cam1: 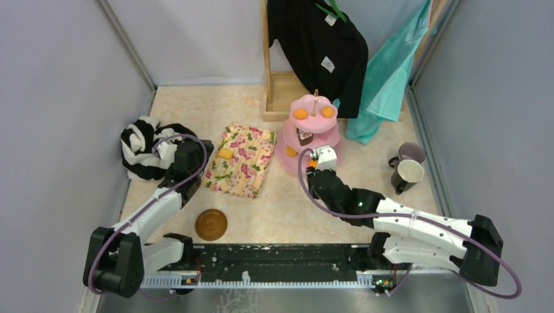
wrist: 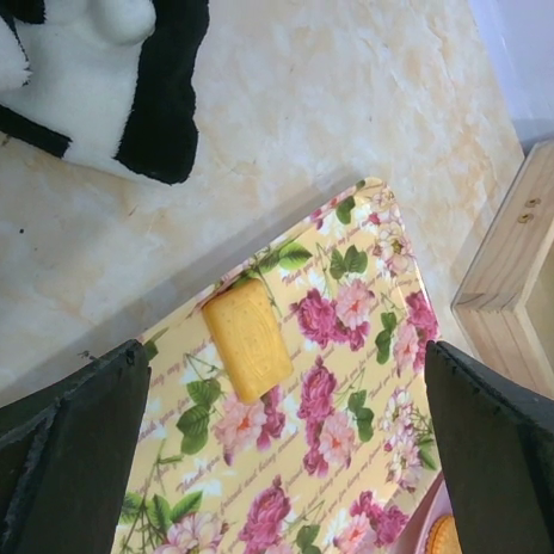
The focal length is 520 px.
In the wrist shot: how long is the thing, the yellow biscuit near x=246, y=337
~0.056 metres
